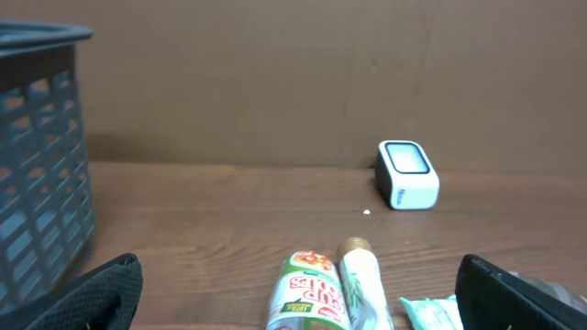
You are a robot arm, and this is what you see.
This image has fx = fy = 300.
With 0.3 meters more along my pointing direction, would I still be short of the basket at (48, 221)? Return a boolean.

False

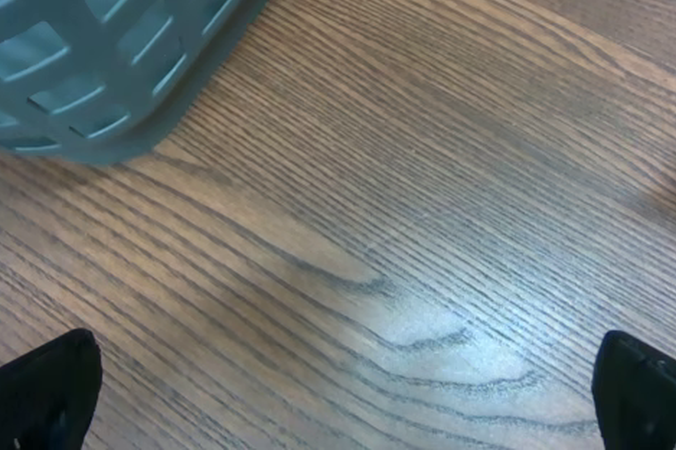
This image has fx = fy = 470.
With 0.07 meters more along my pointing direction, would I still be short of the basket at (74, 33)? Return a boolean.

False

